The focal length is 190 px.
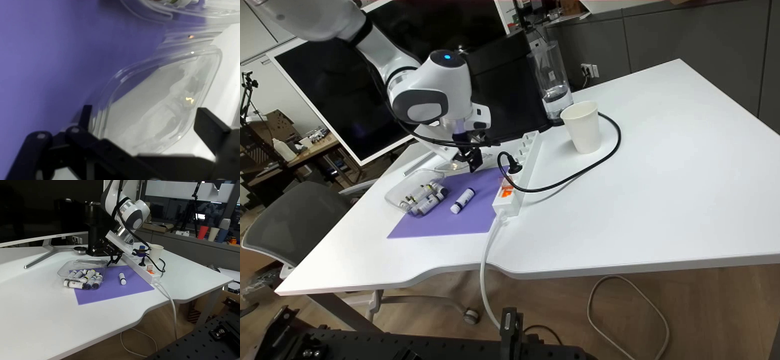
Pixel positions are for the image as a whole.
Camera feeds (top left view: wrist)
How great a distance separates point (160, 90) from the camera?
0.23 metres

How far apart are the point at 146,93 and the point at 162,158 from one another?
12.4cm

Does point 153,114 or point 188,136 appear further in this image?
point 188,136

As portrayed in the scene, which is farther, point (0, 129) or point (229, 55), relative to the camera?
point (229, 55)

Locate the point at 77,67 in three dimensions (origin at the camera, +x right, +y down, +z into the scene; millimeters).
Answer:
(-35, -19, 154)

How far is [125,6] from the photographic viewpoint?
16.6cm

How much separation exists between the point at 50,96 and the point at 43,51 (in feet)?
0.12

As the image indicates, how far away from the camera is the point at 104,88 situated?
0.18 meters

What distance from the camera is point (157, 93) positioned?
22.6 centimetres

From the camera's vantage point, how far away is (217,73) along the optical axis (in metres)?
0.30

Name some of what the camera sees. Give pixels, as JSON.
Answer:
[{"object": "thin see-through lid", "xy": [155, 109]}, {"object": "ridged clear strip", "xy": [187, 38]}]

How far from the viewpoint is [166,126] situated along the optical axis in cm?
25.8

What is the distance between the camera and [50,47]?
0.448 feet

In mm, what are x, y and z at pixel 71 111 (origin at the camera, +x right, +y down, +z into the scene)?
(-42, 19, 162)

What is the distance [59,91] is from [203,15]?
7.57 inches

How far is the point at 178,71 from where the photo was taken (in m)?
0.24

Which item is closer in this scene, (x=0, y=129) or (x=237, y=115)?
(x=0, y=129)

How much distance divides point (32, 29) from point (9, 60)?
0.03 meters
